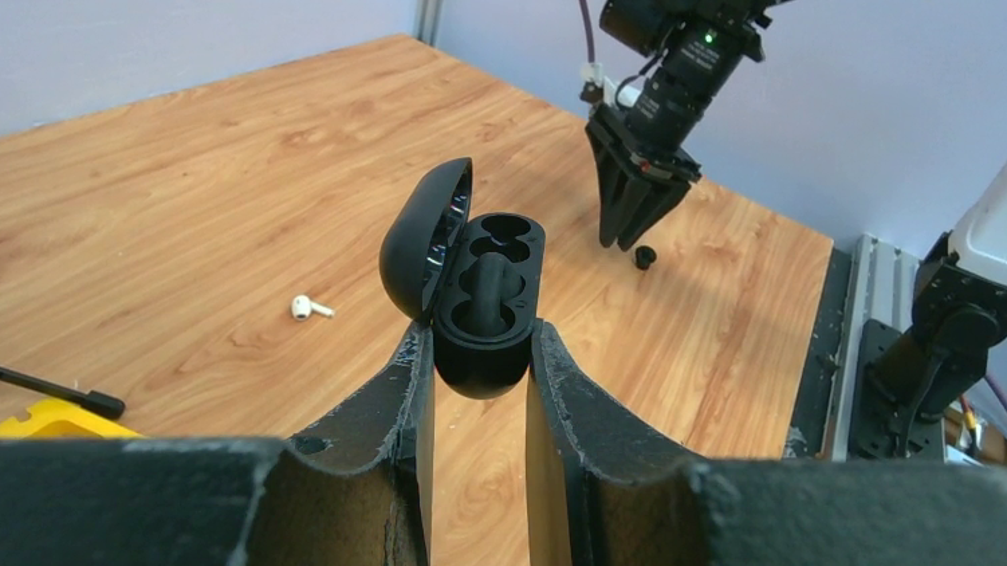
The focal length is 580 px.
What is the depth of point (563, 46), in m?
0.86
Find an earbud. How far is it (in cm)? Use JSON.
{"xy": [302, 303], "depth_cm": 43.8}
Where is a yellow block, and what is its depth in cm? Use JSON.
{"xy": [56, 420], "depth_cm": 32.3}
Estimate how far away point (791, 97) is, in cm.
73.6
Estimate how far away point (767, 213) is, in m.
0.74
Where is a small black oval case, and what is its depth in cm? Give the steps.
Position in the image: (459, 263)
Endpoints: (398, 215), (530, 339)
Size in the image = √((530 - 398)² + (339 - 215)²) = 181 px
Actual size ≈ 4.1 cm
Depth = focal length · actual size / size in the image = 580 · 4.1 / 181 = 13.1 cm
